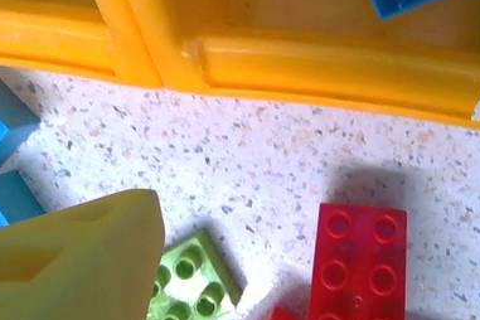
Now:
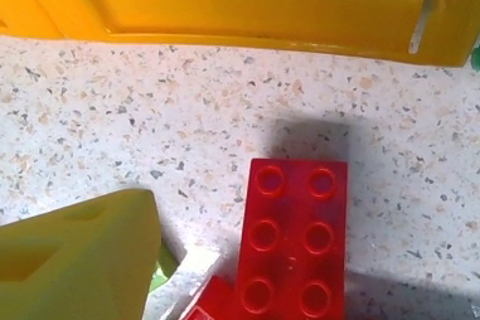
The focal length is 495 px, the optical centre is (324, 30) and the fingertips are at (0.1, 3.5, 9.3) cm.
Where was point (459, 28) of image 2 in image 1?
out of view
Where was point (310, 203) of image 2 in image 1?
[375, 247]
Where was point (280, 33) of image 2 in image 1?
[356, 96]
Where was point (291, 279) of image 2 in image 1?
[357, 316]
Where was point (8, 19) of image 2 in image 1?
[118, 70]
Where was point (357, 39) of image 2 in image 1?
[424, 105]
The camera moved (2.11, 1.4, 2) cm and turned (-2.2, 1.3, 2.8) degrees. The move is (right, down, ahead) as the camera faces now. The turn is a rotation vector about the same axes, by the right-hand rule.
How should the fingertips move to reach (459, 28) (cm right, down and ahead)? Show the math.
Match in image 1: out of view, so can't triangulate
Depth by eye ≈ 12.8 cm
Right of the camera = (x - centre x) * depth / focal length = (459 - 324) * 12.8 / 495 = 3.5 cm
Down from the camera = (y - centre y) * depth / focal length = (28 - 30) * 12.8 / 495 = -0.1 cm
Offset = (right, down, depth) - fingertips = (3.5, -0.1, 12.8) - (0.1, 3.5, 9.3) = (3.4, -3.6, 3.5) cm
Is that point where the fingertips would close? no
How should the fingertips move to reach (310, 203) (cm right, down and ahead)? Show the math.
Match in image 1: (375, 247)
Lens distortion: small
Without the rotation = (375, 247) rotated by (2.2, -1.3, -2.8) degrees = (373, 222)
Disparity in x = 373 - 310 = 63 px
Pixels from centre = 373 - 324 = 49 px
Depth = (focal length * move right - pixels from centre * move ahead) / disparity = (495 * 2.11 - 49 * 2) / 63 = (1044.45 - 98) / 63 = 946.45 / 63 = 15.0 cm
Right of the camera = (x - centre x) * depth / focal length = (310 - 324) * 15.0 / 495 = -0.4 cm
Down from the camera = (y - centre y) * depth / focal length = (203 - 30) * 15.0 / 495 = 5.2 cm
Offset = (right, down, depth) - fingertips = (-0.4, 5.2, 15.0) - (0.1, 3.5, 9.3) = (-0.5, 1.7, 5.7) cm
Is that point where the fingertips would close? no
